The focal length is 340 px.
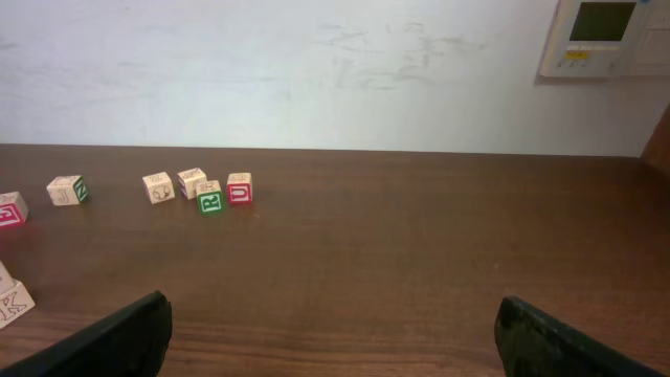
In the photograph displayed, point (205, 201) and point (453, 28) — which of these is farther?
point (453, 28)

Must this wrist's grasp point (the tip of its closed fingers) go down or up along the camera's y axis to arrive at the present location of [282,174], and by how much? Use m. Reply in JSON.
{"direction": "up", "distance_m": 0.055}

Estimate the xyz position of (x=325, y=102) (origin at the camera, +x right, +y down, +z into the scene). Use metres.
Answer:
(-0.012, -0.146, 0.583)

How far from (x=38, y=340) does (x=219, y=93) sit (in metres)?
0.419

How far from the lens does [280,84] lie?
0.569 meters

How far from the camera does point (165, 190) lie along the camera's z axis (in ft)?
1.499

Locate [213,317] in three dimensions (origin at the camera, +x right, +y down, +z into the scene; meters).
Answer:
(-0.105, 0.115, 0.298)

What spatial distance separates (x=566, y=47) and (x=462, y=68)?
0.514ft

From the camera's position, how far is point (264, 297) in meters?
0.318

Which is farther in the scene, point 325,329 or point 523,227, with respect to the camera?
point 523,227

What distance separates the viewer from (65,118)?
605 millimetres

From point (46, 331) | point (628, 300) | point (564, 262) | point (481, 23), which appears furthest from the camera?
point (481, 23)

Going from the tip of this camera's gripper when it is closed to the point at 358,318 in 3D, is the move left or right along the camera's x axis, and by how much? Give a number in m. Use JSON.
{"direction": "right", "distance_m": 0.024}

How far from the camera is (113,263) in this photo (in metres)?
0.355

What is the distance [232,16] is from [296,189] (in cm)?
28.4

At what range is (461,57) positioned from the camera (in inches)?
21.33

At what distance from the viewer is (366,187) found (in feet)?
1.660

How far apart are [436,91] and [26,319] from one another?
1.934 feet

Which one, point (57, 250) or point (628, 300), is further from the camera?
point (57, 250)

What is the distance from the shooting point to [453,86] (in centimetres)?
56.5

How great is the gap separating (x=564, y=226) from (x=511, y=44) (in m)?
0.294

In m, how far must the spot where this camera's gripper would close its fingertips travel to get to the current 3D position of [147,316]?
0.047

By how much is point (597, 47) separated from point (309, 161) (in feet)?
1.591

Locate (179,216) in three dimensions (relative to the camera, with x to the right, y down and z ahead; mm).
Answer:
(-196, 37, 435)

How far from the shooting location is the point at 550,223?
43.1 centimetres

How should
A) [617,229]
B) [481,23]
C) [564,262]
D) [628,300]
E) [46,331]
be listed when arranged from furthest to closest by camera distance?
[481,23] > [617,229] > [564,262] > [628,300] > [46,331]

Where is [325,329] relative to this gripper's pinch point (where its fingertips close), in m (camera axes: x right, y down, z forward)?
(-0.006, 0.086, 0.194)
